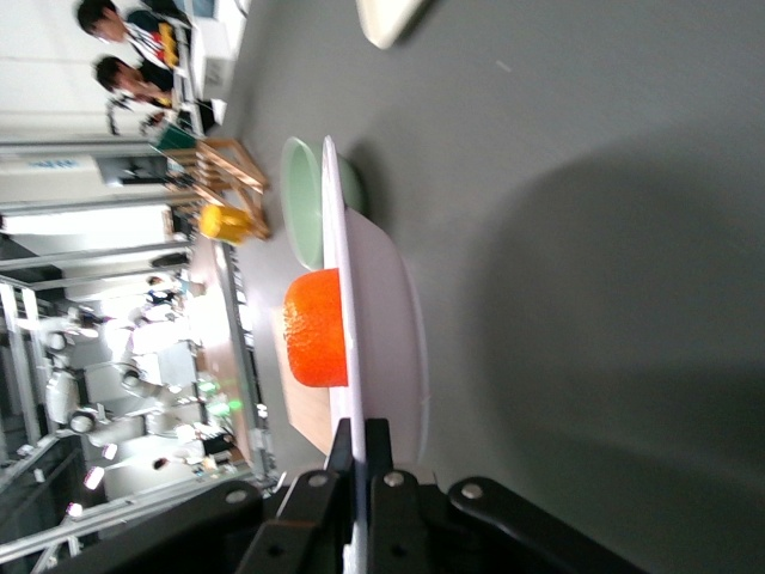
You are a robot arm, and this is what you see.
[request] To move the yellow cup toward the middle of the image, do I slide it left or right?
[reply] Right
[request] If a background remover erased everything farther away than the nearer of the orange at pixel (314,337) and the yellow cup, would the orange at pixel (314,337) be erased?
[reply] No
[request] With y growing downward, would a filter keeping objects whose y is greater than the y of the orange at pixel (314,337) keep the yellow cup?
[reply] No
[request] If the rule is 'grab the orange at pixel (314,337) unless it is closer to the camera than the yellow cup', should the orange at pixel (314,337) be grabbed?
[reply] No
